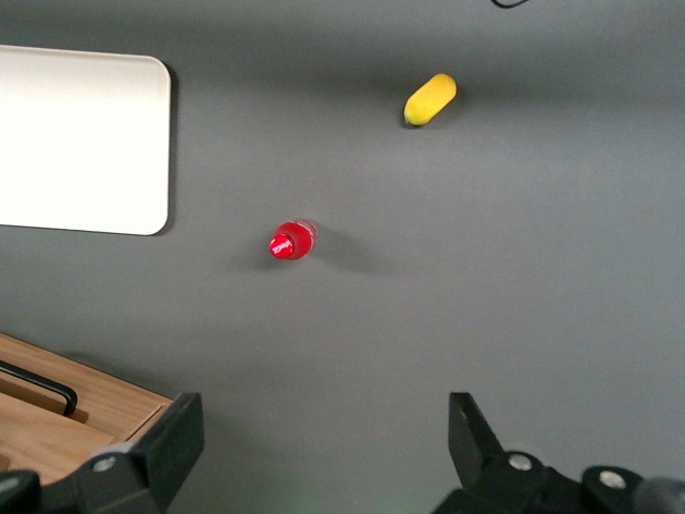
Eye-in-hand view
Q1. Is the separation between the coke bottle @ column 290, row 243 and the camera under 90 centimeters?
(1) Yes
(2) No
A1. (1) Yes

Q2. Distance of the spot at column 27, row 102 from the lens?
(1) 64.2 centimeters
(2) 34.4 centimeters
(3) 18.4 centimeters
A2. (1) 64.2 centimeters

Q3. Would you say the tray @ column 79, row 138 lies more than 90 centimeters from where the camera is?
(1) Yes
(2) No
A3. (2) No

Q4. The tray @ column 79, row 138 from the coke bottle @ column 290, row 243, distance?
(1) 42.2 centimeters
(2) 21.2 centimeters
A4. (1) 42.2 centimeters

